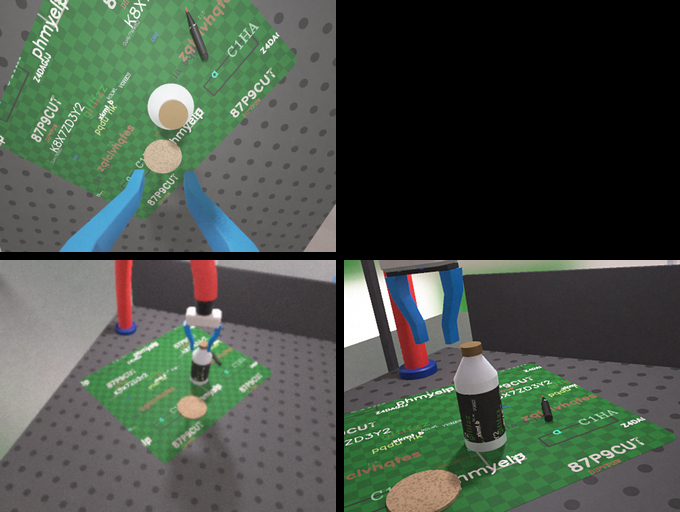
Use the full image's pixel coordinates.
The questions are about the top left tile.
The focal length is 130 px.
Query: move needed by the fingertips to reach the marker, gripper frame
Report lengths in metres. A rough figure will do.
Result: 0.06 right, 0.17 up, 0.16 forward
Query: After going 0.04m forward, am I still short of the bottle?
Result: Nope.
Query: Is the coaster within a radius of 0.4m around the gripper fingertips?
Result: Yep.
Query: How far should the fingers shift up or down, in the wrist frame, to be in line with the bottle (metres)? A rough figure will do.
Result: 0.06 up
